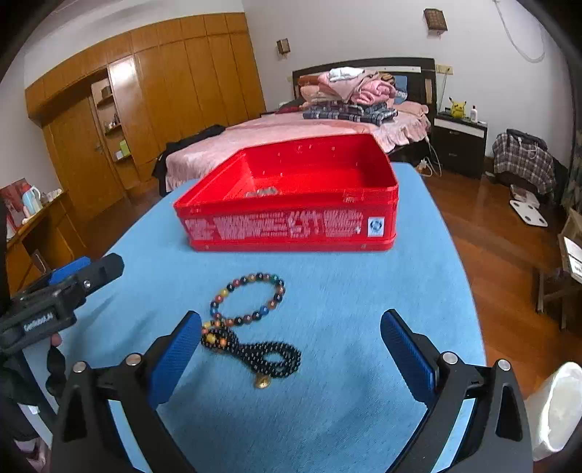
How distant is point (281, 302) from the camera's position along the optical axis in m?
0.19

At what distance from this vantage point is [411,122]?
1.35 m

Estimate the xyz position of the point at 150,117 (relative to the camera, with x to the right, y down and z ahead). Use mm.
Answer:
(-1906, -1772, 2197)

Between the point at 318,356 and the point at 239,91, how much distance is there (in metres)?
3.86

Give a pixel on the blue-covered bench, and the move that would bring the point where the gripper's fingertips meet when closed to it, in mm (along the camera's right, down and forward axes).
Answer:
[345, 327], offset (40, 23, 28)

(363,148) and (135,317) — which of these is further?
(363,148)

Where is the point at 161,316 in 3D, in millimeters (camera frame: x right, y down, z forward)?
(-133, 70, 195)

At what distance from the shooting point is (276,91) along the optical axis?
2.90 meters

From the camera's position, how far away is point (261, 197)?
200 mm

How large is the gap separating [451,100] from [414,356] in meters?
2.05

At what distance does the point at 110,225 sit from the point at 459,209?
3335 millimetres

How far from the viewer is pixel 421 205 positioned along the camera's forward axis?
26.3 centimetres

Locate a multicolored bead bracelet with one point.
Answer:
[251,298]

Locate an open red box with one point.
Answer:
(291, 225)

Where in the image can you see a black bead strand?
(265, 354)

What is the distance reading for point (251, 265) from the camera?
23.2 cm

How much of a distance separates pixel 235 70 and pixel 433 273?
390.4 cm

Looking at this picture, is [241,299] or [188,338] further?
[241,299]

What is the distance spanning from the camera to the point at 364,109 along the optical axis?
1088mm

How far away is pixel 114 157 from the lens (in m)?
2.22

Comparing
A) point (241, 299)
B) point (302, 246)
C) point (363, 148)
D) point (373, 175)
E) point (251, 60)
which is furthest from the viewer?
point (251, 60)
